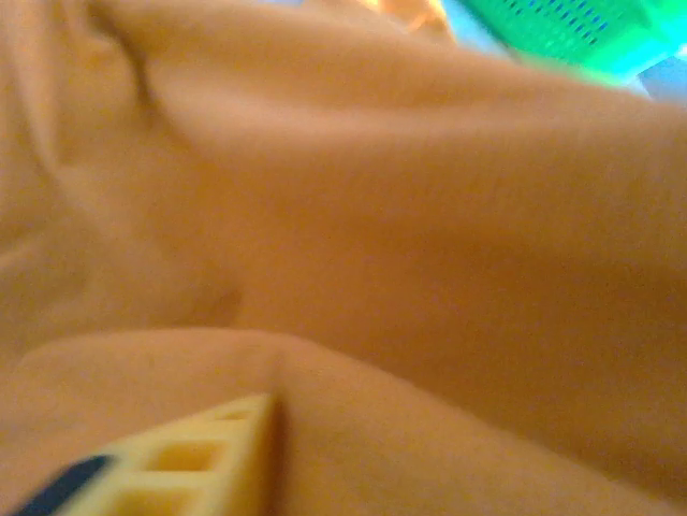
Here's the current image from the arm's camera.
Question: Find the distance between the surface at (478, 337) and the camera. Tell me briefly.
Answer: It's 113 millimetres away.

Question: Find the distance between the surface at (430, 277) and the camera. Tell me briefly.
Answer: It's 119 millimetres away.

Question: Find the distance between the surface at (571, 327) and the camera. Tell me briefly.
Answer: It's 106 millimetres away.

